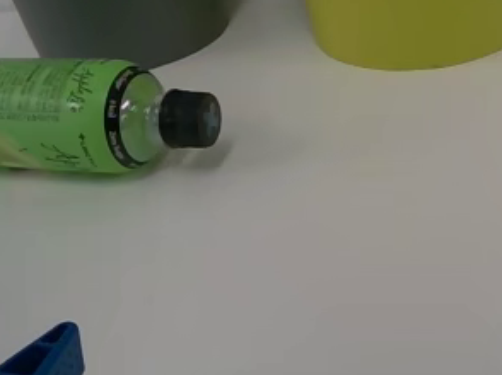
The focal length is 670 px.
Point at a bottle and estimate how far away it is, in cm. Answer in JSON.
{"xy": [26, 115], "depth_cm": 35.2}
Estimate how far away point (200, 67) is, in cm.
50.0
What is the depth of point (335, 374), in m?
0.246
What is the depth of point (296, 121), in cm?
41.1
